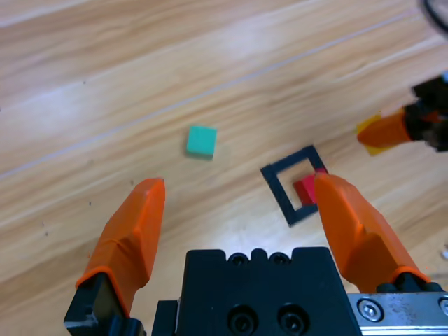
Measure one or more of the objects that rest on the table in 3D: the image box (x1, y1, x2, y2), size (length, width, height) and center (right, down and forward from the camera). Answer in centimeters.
green cube: [186, 126, 217, 160]; [4.2, 4.1, 4.0]; [-3.4, -3.5, 42.2] cm

